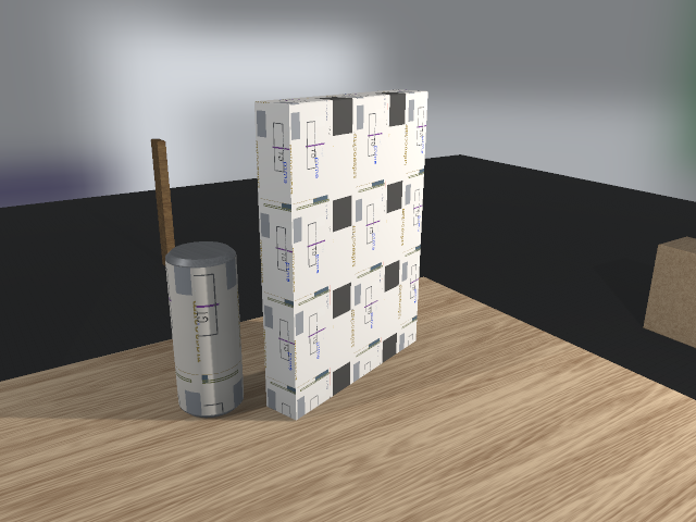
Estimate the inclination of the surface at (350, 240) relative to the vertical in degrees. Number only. 0
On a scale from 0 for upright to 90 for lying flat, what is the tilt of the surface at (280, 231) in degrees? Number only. 0
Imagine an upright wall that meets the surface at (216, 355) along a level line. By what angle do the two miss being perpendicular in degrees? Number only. 90
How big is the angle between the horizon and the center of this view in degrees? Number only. 19
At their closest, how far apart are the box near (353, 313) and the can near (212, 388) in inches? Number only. 0.8
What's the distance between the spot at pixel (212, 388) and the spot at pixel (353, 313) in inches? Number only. 5.2
